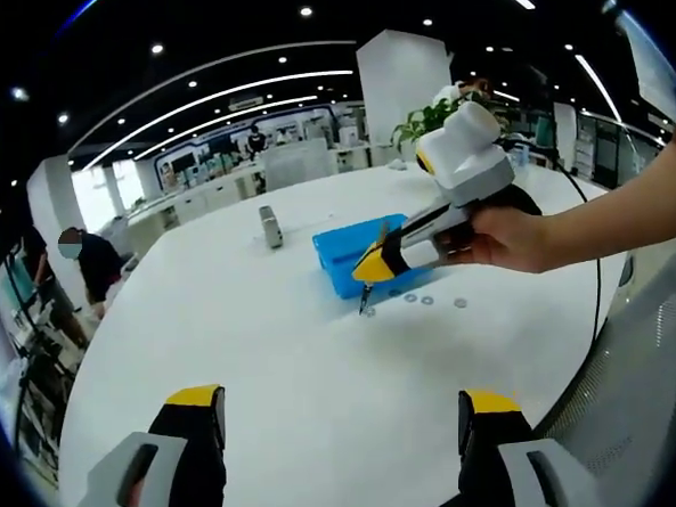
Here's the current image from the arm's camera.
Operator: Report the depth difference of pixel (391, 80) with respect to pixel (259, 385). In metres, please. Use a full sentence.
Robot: The difference in camera distance, pixel (391, 80) minus pixel (259, 385), is 2.23 m.
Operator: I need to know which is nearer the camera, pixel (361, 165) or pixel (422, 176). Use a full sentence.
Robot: Of the two, pixel (361, 165) and pixel (422, 176), the one nearest the camera is pixel (422, 176).
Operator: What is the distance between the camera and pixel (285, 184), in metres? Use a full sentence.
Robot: Measured from the camera, pixel (285, 184) is 1.56 m away.
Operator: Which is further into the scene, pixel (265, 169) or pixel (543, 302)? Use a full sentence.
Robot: Of pixel (265, 169) and pixel (543, 302), the camera is farther from pixel (265, 169).
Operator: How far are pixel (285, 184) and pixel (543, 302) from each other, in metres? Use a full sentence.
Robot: Measured in 3D, the distance from pixel (285, 184) to pixel (543, 302) is 1.57 m.
